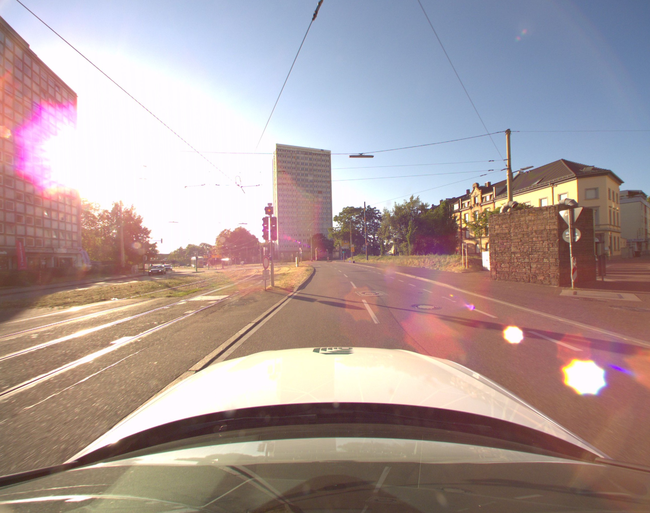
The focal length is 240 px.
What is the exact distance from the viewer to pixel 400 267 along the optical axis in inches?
988

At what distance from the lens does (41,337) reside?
191 inches

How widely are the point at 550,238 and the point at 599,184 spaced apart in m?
34.8

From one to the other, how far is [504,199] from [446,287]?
145 feet

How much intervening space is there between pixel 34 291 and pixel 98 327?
20263 millimetres

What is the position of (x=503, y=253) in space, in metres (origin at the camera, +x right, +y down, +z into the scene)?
(8.94, -0.09, 12.48)

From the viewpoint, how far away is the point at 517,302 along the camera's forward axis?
290 inches

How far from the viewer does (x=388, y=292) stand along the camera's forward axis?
10.1m

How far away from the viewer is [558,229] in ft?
34.2

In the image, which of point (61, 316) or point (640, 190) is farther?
point (640, 190)

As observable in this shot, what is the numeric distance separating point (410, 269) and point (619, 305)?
15.1 meters

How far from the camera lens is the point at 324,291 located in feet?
35.2

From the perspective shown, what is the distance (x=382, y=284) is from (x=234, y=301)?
7308 mm

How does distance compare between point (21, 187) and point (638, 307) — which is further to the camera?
point (21, 187)

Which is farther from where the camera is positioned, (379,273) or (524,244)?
(379,273)

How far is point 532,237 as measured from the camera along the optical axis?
11287 millimetres

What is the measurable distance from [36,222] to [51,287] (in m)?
25.2

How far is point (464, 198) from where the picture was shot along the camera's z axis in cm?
6097

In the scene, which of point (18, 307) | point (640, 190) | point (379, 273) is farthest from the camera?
point (640, 190)

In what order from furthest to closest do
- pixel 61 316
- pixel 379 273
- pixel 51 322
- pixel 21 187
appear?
pixel 21 187, pixel 379 273, pixel 61 316, pixel 51 322

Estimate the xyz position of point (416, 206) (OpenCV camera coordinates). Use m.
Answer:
(16.94, -9.34, 47.62)

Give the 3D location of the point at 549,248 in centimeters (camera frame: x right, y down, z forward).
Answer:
(973, -28, 1074)

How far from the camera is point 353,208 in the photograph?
80.0m
